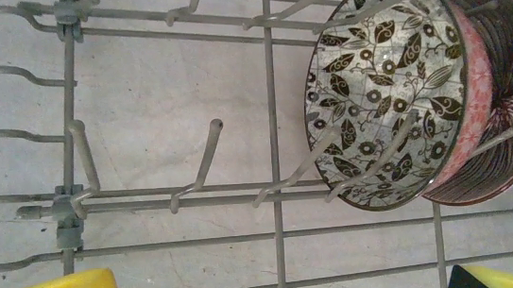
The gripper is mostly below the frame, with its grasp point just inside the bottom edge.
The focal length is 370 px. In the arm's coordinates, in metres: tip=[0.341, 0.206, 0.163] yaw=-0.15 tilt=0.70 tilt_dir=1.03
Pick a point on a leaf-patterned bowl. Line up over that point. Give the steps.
Leaf-patterned bowl: pixel (383, 67)
Going straight down, the gripper lands at: (210, 243)
Error right in the picture ≈ 0.099 m
Error up in the picture ≈ 0.108 m
Picture right, in the arm's axes = (cos(yaw), sin(yaw)) = (cos(-0.15), sin(-0.15)) = (0.989, -0.149)
Picture up, in the arm's axes = (-sin(yaw), cos(yaw)) = (0.149, 0.989)
Move = error right × picture right + error up × picture up = 0.099 × (0.989, -0.149) + 0.108 × (0.149, 0.989) = (0.114, 0.092) m
Goal = tip + move = (0.341, 0.206) + (0.114, 0.092) = (0.455, 0.298) m
Distance to move = √(0.114² + 0.092²) = 0.146 m
Already lined up (within 0.02 m)? 0.146 ≥ 0.02, so no
